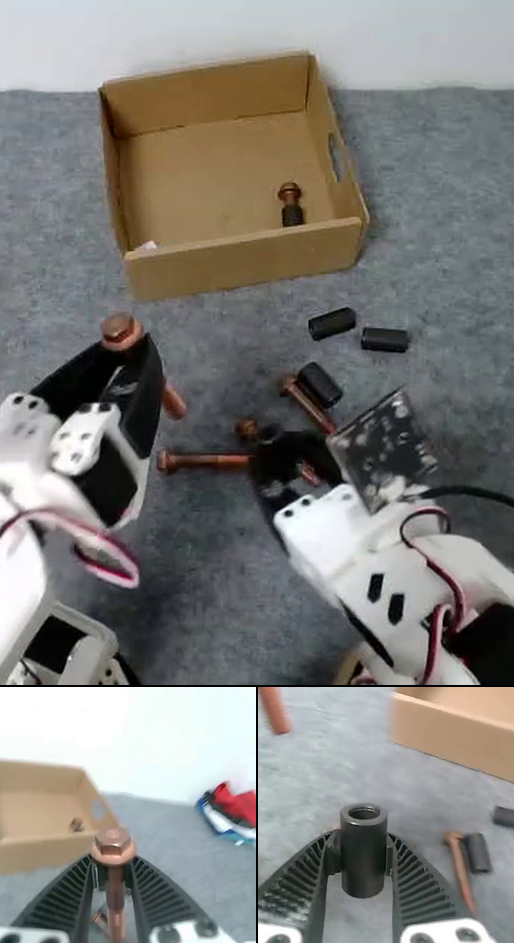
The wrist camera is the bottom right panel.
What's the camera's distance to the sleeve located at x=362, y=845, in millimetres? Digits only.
115
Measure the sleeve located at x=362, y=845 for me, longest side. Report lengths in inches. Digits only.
1.7
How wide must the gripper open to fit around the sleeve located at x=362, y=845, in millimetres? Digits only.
20
